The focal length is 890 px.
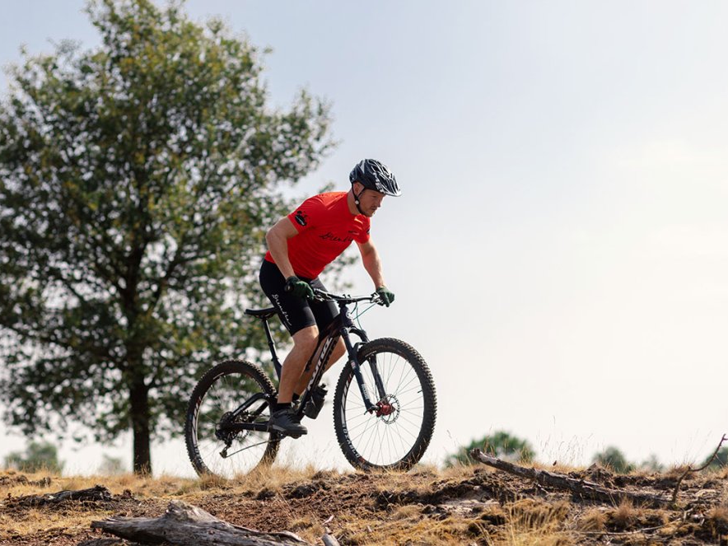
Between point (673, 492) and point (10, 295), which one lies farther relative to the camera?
point (10, 295)

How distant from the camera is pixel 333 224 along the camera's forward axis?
27.4 ft

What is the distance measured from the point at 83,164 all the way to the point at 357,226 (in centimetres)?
1281

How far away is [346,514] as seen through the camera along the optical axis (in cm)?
659

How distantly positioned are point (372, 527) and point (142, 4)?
1792cm

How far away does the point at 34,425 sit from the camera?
761 inches

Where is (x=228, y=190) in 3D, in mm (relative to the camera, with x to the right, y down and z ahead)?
(-3018, -1834, 19729)

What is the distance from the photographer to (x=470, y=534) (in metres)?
5.86

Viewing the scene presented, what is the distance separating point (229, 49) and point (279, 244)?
14.1 meters

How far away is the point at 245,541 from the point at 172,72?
15.9 m

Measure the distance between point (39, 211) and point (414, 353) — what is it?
13.8 metres

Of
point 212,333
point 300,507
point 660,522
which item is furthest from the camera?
point 212,333

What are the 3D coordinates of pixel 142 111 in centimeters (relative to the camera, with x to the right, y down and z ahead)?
(-492, -359, 1964)

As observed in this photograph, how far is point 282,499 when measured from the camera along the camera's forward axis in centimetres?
738

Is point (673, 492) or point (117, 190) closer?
point (673, 492)

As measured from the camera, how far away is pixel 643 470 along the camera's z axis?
24.5 feet

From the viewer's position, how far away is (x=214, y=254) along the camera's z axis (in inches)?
750

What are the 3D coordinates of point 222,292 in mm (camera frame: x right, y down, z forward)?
(-3052, 426, 19133)

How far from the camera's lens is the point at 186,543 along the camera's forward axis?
5.84 metres

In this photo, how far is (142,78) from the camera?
65.2ft

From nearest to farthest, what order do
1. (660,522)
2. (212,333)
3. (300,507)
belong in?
(660,522)
(300,507)
(212,333)

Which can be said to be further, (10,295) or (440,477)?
(10,295)

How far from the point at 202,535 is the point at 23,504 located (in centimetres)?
345
